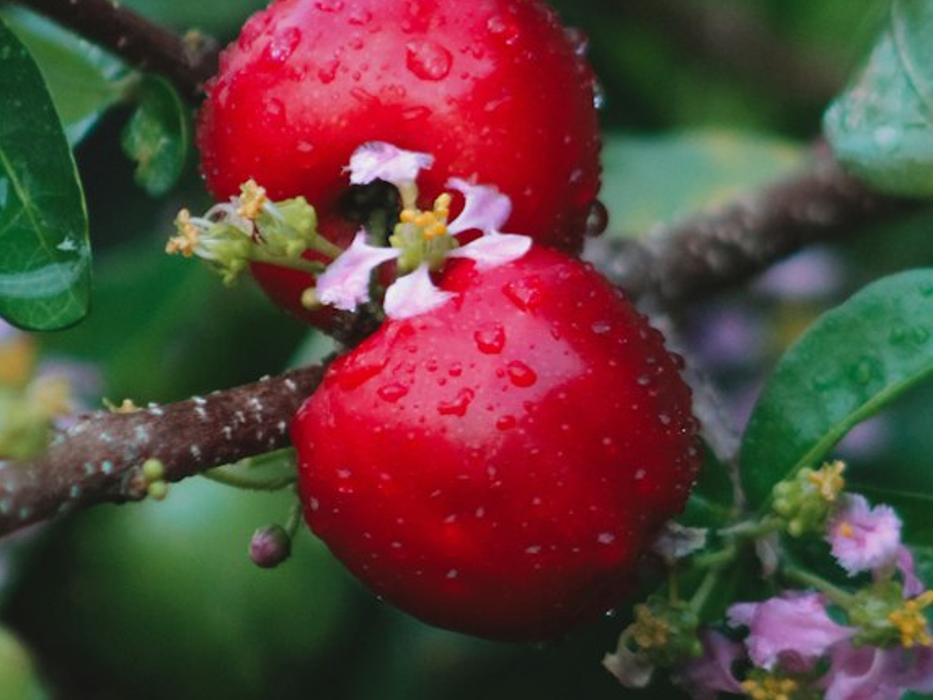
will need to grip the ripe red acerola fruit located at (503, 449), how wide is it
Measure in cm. approximately 2.2 centimetres
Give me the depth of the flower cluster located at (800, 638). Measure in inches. approximately 7.1 inches
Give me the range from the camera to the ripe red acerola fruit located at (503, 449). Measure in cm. approximately 17.1 centimetres
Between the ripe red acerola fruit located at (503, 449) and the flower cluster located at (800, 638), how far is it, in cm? approximately 2.3 centimetres
